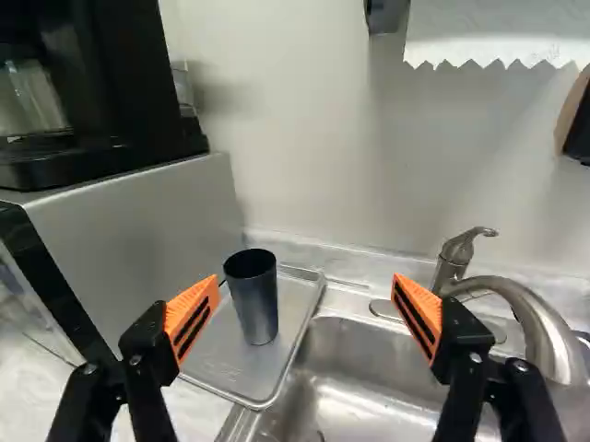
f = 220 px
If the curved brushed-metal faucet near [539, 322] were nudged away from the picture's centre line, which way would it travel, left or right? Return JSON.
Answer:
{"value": "right"}
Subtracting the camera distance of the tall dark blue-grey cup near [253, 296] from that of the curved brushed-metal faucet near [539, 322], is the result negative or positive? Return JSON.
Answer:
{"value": "negative"}
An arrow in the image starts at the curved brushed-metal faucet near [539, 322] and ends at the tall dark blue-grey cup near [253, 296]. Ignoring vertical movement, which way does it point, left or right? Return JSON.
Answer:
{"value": "left"}
